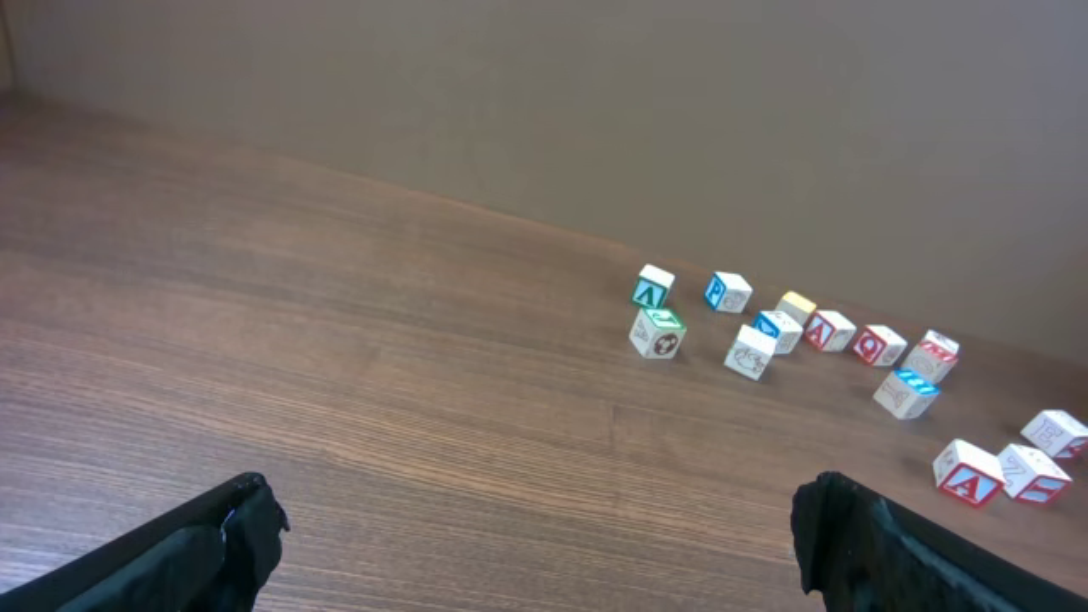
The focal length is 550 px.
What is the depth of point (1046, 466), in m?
0.408
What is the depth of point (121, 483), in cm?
24.5
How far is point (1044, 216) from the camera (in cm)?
58.4
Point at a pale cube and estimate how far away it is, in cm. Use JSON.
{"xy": [969, 475], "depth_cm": 38.5}
